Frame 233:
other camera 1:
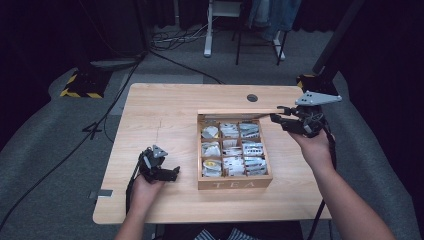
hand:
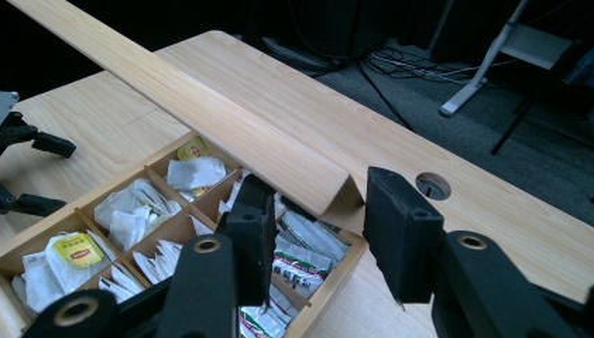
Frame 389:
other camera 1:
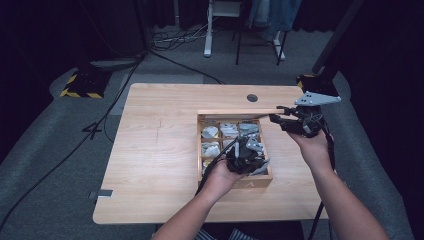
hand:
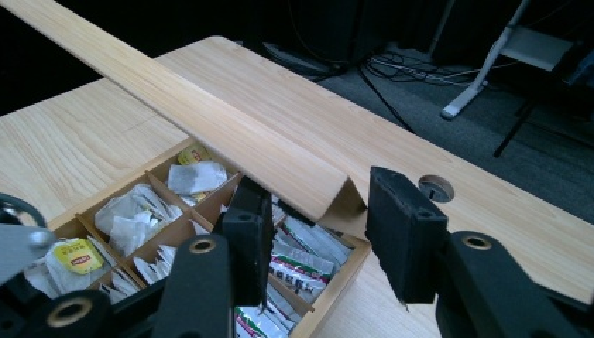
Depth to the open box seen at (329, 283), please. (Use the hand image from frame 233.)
24.5cm.
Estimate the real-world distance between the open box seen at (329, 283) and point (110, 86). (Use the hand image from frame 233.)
48.5cm.
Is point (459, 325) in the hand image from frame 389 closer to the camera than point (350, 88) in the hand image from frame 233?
Yes.
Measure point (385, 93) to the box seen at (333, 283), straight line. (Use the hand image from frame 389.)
168.8cm.
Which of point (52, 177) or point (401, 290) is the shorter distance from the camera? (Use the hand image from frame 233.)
Point (401, 290).
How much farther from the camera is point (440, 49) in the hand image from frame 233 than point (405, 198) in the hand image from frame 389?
197.4cm.
